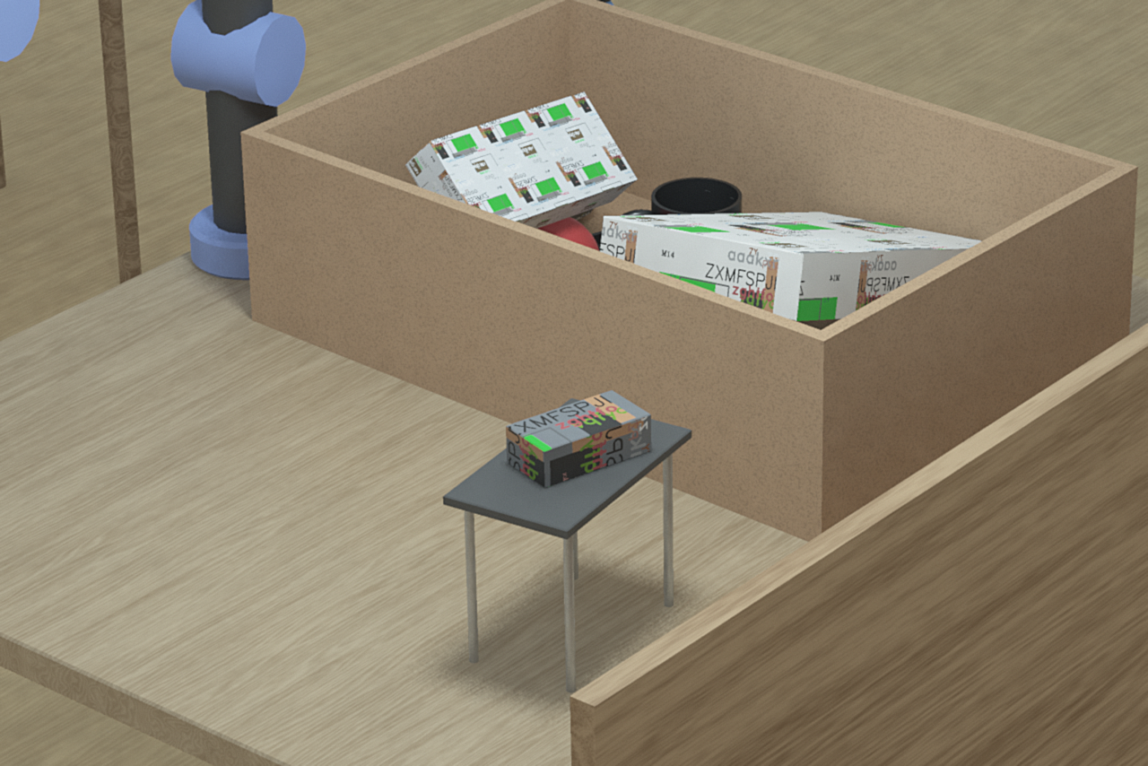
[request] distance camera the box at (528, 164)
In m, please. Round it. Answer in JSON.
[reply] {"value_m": 3.2}
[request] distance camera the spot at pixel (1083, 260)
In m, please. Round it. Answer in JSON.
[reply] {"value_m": 3.1}
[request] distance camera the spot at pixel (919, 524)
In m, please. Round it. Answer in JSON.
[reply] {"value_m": 2.7}
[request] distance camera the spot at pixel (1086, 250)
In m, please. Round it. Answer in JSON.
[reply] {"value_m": 3.1}
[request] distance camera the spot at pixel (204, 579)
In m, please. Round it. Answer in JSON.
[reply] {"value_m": 2.9}
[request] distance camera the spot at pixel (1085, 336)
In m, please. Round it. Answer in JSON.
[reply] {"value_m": 3.1}
